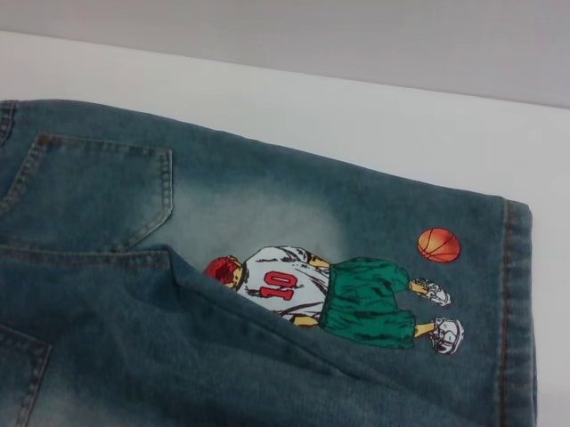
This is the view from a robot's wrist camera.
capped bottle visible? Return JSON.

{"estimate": false}

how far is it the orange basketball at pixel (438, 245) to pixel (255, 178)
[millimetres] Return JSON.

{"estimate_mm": 137}

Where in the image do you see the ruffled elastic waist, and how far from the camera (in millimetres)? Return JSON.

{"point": null, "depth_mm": null}

